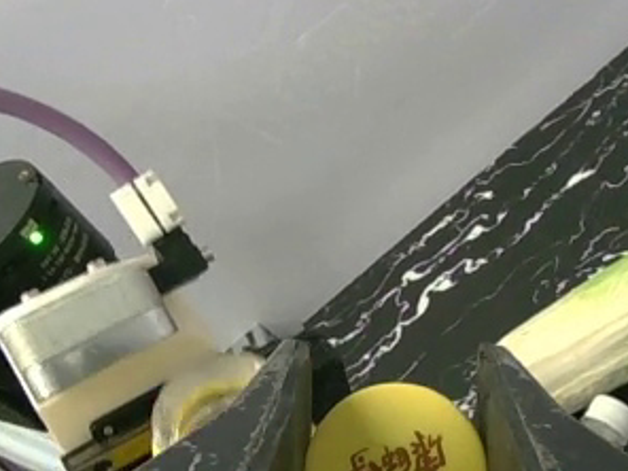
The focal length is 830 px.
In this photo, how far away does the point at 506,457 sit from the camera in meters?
0.106

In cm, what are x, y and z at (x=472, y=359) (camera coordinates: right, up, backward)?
(13.2, -10.4, -68.0)

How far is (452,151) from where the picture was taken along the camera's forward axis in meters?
0.875

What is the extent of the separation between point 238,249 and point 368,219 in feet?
0.456

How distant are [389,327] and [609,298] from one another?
27.8 centimetres

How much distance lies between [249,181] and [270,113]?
7.2 cm

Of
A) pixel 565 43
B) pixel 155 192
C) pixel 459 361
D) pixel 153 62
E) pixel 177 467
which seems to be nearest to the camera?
pixel 177 467

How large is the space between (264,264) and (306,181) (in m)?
0.100

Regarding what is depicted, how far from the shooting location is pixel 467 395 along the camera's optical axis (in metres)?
0.659

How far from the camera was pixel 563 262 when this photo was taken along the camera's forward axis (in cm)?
68.4

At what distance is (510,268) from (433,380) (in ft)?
0.401

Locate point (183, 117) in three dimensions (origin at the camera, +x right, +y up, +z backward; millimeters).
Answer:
(-119, 109, -798)

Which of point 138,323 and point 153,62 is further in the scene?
point 153,62

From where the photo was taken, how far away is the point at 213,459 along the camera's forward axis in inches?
3.67

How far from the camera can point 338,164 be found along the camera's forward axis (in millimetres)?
852

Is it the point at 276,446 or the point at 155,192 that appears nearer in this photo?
the point at 276,446

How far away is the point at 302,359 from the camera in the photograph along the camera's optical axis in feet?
0.440

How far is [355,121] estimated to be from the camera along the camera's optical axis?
83.7 cm

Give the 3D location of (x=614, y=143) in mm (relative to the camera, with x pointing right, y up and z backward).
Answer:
(276, 85, -742)

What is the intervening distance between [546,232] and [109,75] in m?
0.413

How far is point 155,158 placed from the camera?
2.655ft

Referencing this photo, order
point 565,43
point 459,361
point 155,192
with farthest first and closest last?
point 565,43 → point 459,361 → point 155,192

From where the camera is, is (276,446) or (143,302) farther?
(143,302)
